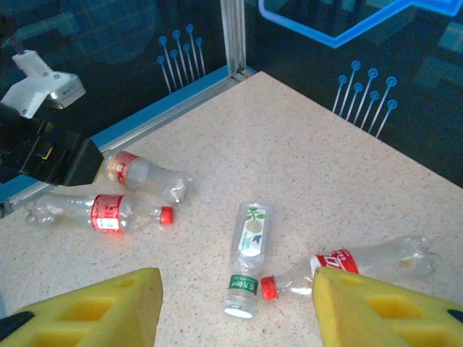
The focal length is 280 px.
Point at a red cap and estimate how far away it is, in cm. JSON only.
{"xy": [268, 282], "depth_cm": 38.3}
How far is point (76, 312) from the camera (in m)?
0.070
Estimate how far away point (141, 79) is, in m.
0.658
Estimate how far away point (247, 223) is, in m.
0.421
